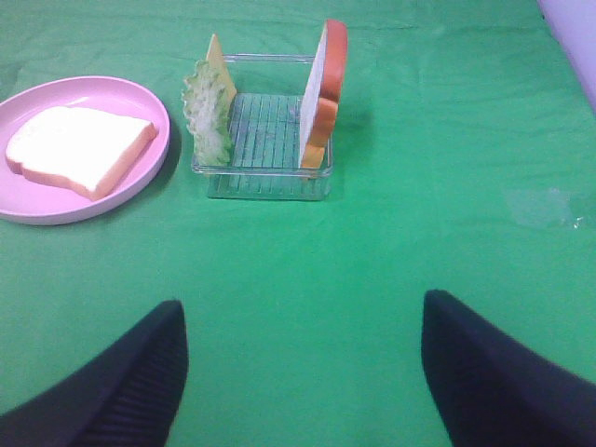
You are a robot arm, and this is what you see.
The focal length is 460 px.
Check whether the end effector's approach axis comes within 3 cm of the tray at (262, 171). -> no
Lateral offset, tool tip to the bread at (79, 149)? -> From here, 21.1 cm to the left.
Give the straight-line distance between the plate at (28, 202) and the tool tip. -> About 42.2 cm.
